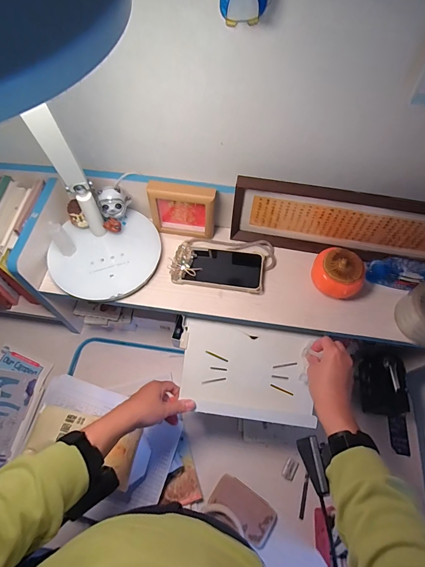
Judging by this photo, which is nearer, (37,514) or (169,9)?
(37,514)

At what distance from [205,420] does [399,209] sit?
0.549 m

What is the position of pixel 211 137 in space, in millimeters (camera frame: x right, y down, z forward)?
(-1, -236, 528)

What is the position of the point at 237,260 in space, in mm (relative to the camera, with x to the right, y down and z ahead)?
(57, -51, 743)

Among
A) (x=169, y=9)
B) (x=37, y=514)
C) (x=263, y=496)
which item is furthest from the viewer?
(x=263, y=496)

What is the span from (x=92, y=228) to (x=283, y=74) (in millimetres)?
399

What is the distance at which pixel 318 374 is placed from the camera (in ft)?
1.644

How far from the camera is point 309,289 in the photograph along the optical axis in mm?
613

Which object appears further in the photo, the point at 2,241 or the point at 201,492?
the point at 201,492

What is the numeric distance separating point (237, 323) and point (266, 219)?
19.9 cm

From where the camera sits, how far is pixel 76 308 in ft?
2.418

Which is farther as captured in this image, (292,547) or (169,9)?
(292,547)

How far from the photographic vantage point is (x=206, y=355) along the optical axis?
0.584 m

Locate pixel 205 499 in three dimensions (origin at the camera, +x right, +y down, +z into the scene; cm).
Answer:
(-1.4, 41.7, 63.1)

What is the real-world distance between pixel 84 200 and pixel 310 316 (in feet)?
1.429

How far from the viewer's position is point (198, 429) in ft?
2.278

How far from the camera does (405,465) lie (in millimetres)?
674

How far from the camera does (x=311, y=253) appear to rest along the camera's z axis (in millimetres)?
644

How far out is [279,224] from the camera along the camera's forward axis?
2.006 feet

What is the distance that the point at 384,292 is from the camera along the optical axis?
600mm

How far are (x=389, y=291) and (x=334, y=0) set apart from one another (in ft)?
1.467

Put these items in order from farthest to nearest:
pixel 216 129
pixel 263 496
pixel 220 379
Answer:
pixel 263 496 → pixel 220 379 → pixel 216 129

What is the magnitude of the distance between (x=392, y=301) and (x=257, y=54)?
0.457 m
